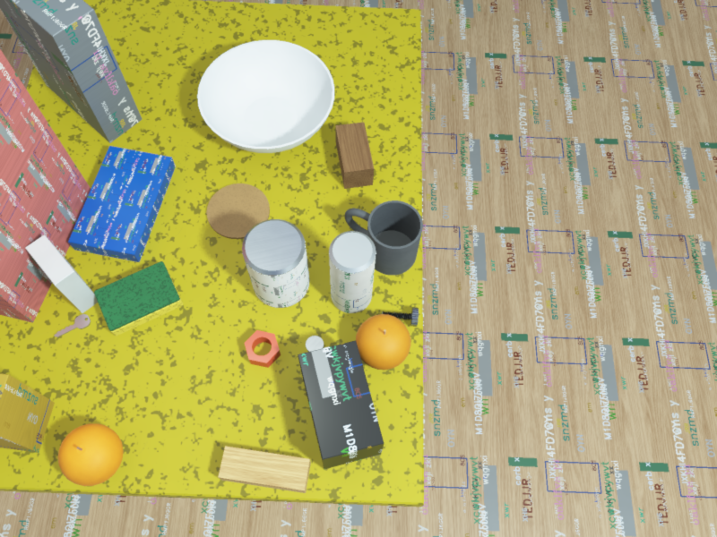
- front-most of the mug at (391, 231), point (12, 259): point (12, 259)
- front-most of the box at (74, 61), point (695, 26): the box at (74, 61)
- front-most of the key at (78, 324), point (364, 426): point (364, 426)
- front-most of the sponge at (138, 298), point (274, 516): the sponge at (138, 298)
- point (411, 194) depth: 37.3 in
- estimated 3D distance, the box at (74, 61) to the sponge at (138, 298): 11.9 in
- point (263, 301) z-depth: 33.9 in
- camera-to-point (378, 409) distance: 32.2 in
